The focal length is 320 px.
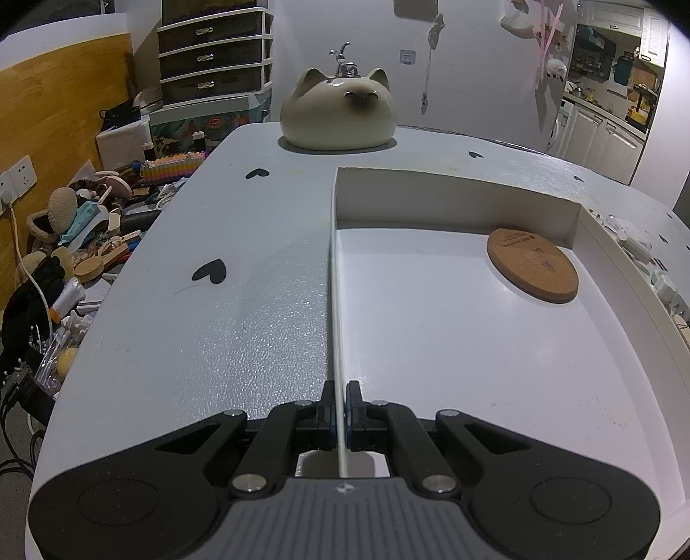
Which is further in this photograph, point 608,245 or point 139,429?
point 608,245

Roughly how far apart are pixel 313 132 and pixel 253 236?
218mm

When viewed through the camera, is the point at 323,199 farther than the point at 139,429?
Yes

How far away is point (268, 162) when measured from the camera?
38.0cm

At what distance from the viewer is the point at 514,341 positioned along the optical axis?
7.91 inches

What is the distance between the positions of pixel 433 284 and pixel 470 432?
16.5 centimetres

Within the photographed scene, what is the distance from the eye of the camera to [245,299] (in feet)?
0.71

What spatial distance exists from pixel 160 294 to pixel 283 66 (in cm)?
106.1

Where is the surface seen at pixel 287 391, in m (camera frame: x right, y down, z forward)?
(-0.031, 0.043, 0.174)

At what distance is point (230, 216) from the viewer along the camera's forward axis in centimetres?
28.9

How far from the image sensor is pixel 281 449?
73 millimetres

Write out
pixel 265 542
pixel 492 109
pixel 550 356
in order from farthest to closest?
1. pixel 492 109
2. pixel 550 356
3. pixel 265 542

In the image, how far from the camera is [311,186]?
13.14 inches

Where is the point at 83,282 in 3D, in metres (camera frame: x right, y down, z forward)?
(-0.507, -0.063, 0.472)

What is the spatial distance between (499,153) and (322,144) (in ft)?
1.09

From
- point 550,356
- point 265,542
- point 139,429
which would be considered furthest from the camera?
point 550,356

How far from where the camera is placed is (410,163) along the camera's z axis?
0.40 meters

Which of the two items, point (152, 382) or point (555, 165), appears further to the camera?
point (555, 165)

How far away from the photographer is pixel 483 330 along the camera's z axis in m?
0.21

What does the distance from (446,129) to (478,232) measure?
100.7 cm

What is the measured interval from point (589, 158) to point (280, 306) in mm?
2733

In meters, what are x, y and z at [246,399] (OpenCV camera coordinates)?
(-0.054, 0.047, 0.169)

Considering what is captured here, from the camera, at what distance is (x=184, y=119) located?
0.72 meters
